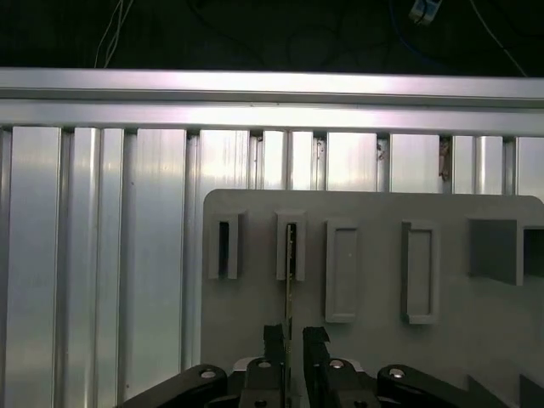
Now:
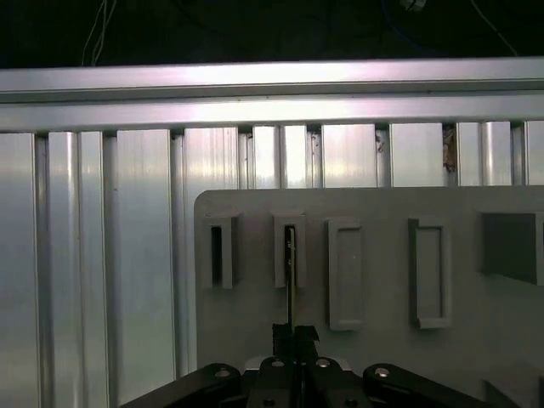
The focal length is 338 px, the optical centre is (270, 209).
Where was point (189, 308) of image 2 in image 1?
[197, 297]
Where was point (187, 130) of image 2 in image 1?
[202, 131]
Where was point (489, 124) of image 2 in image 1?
[483, 138]
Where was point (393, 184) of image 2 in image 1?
[391, 190]
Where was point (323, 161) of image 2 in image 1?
[327, 166]
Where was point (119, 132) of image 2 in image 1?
[139, 130]
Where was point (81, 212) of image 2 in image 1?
[100, 203]
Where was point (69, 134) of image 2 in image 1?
[93, 130]
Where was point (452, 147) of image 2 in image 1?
[448, 158]
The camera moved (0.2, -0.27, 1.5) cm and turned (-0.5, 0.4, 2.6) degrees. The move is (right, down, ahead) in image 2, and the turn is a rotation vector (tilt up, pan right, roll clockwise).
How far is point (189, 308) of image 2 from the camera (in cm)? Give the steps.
Match in image 1: (197, 297)
Lens distortion: small
Corrected for the turn = (197, 297) rotated by (0.5, -0.4, -2.6) degrees = (199, 297)
Disparity in y = 297 - 308 = -11 px
Pixels from centre = 297 - 209 = 88 px
Depth = (focal length * move down - pixels from centre * move ahead) / disparity = (338 * (-0.27) - 88 * 1.5) / (-11) = (-91.26 - 132) / (-11) = -223.26 / (-11) = 20.3 cm
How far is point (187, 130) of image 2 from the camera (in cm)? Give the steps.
Match in image 1: (202, 131)
Lens distortion: small
Corrected for the turn = (202, 131) rotated by (0.5, -0.4, -2.6) degrees = (196, 131)
Disparity in x = 196 - 187 = 9 px, too small to triangulate
Estimated depth ~ 19.6 cm
